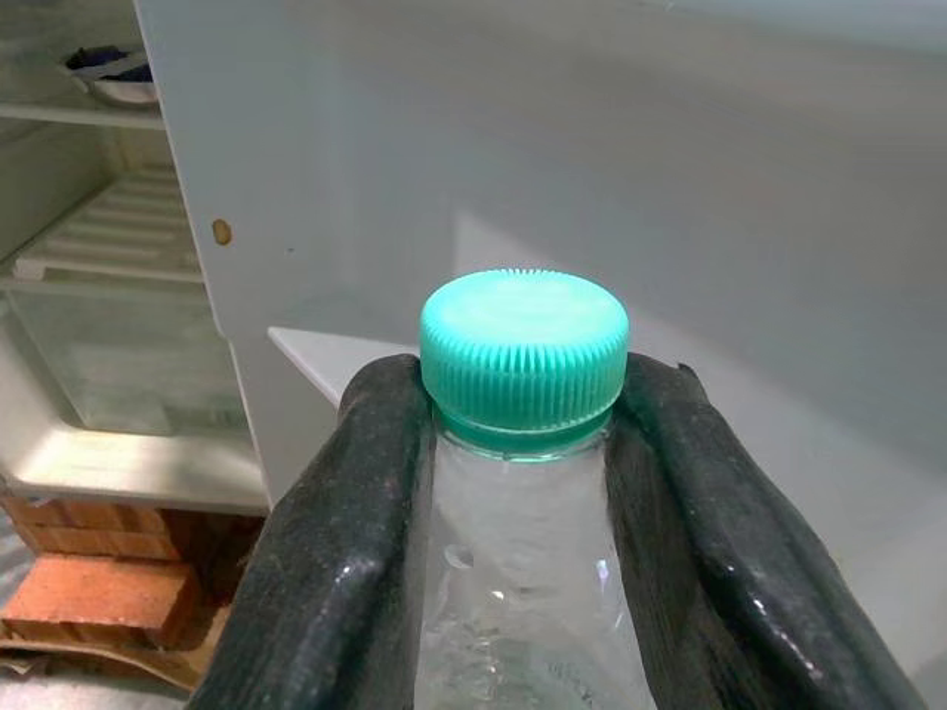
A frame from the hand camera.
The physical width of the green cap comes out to 2.8 centimetres.
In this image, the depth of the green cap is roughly 7.2 centimetres.
